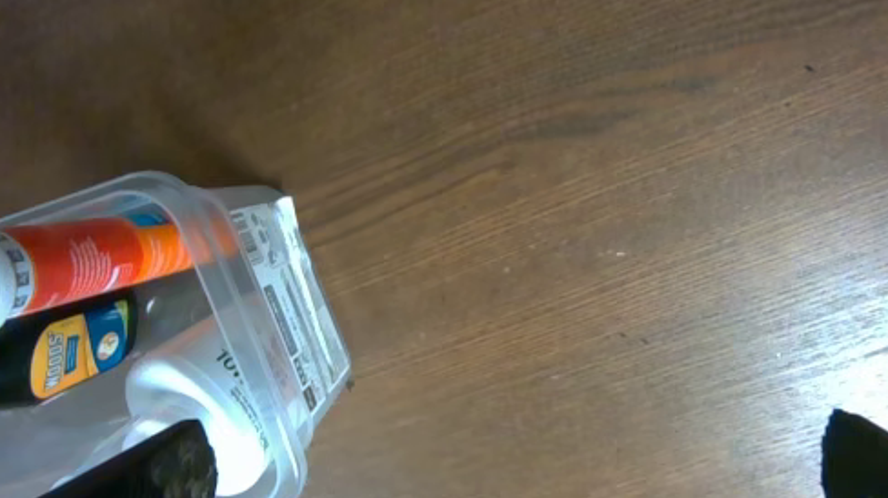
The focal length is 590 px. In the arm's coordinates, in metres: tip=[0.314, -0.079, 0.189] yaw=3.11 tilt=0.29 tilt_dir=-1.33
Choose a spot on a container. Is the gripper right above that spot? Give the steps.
Container: pixel (50, 438)
Where the gripper would land: (529, 248)
Error right in the image ≈ -0.268 m
Error up in the image ≈ -0.116 m
Image right, in the arm's axes = (cos(yaw), sin(yaw)) = (cos(3.11), sin(3.11)) = (-1.000, 0.032)
Image up, in the arm's axes = (-sin(yaw), cos(yaw)) = (-0.032, -1.000)
Move = error right × image right + error up × image up = -0.268 × (-1.000, 0.032) + (-0.116) × (-0.032, -1.000) = (0.272, 0.107) m
Target = tip + move = (0.314, -0.079) + (0.272, 0.107) = (0.586, 0.028) m
Length of the move = √(0.272² + 0.107²) = 0.292 m
Lined up (within 0.02 m)? 0.292 ≥ 0.02, so no
